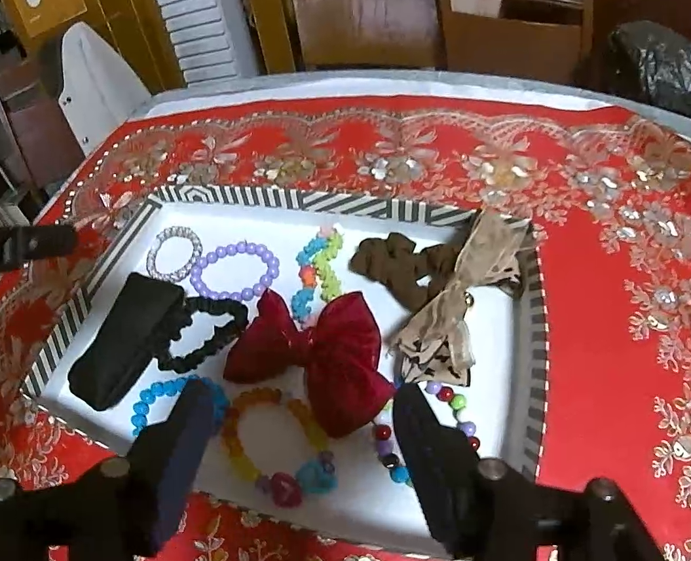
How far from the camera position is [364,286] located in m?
0.289

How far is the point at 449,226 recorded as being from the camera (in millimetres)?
295

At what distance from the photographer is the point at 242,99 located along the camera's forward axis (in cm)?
52.3

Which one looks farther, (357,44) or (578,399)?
(357,44)

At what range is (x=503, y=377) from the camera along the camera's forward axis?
0.773 ft

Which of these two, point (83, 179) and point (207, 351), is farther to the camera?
point (83, 179)

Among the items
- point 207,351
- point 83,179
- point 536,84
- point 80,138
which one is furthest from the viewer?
point 80,138

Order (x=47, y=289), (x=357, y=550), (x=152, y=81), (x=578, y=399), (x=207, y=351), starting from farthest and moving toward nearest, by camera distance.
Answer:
(x=152, y=81)
(x=47, y=289)
(x=207, y=351)
(x=578, y=399)
(x=357, y=550)

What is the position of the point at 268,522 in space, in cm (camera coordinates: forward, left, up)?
(19.3, 4.0, -13.6)

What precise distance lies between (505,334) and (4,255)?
281 millimetres

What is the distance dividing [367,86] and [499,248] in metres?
0.362

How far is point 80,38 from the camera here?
2.124 feet

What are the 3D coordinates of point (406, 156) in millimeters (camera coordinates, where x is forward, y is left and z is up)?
(391, -63, 125)

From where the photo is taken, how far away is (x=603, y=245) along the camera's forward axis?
0.980ft

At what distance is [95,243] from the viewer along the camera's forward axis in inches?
14.10

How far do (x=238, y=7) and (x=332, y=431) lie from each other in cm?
121.1

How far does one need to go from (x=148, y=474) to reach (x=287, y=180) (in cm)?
34.1

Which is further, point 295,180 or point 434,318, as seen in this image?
point 295,180

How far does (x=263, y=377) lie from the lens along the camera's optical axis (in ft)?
0.809

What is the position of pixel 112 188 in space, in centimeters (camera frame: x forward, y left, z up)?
(41.9, 27.9, 11.4)

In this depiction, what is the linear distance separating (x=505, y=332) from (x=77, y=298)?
12.56 inches

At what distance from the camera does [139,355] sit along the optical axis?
0.243m

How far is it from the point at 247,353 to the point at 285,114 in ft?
1.128
